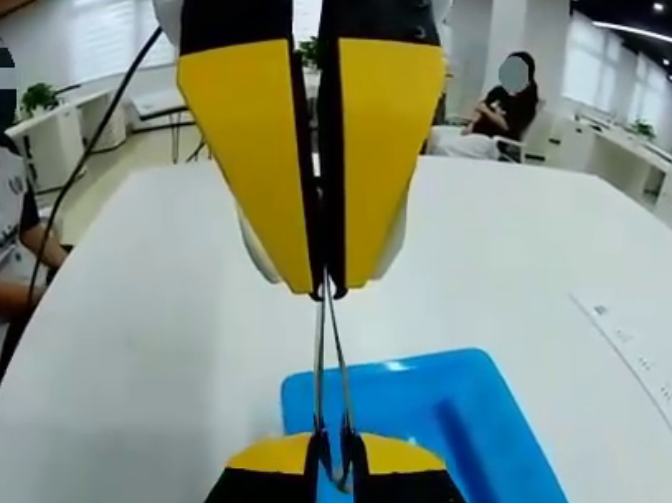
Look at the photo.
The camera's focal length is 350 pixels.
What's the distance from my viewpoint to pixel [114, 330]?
249 millimeters.
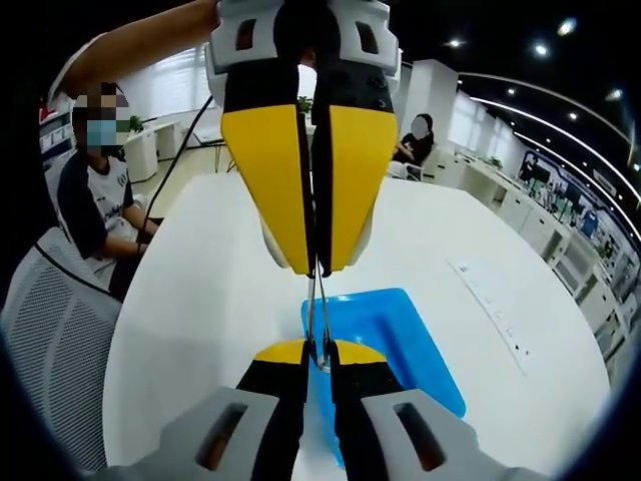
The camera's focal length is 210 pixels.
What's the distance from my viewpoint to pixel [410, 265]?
351 millimeters.
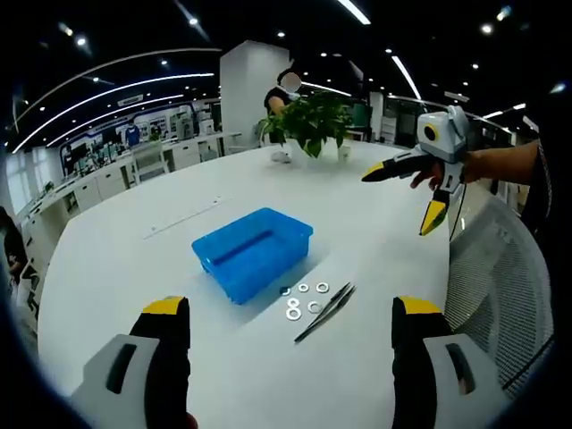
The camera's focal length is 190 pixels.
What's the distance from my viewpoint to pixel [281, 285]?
266 millimeters.
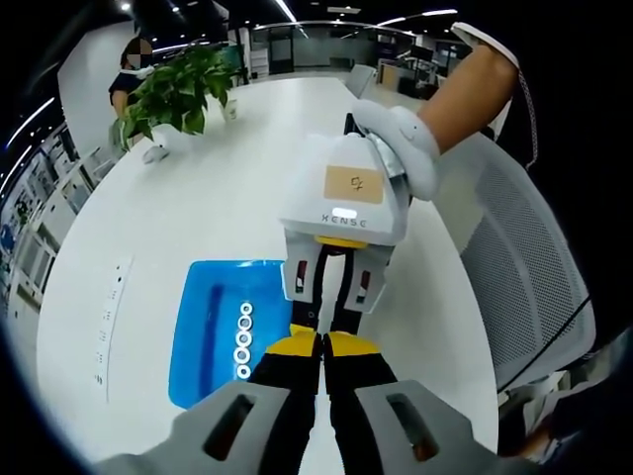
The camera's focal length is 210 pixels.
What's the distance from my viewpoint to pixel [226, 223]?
322 millimeters.
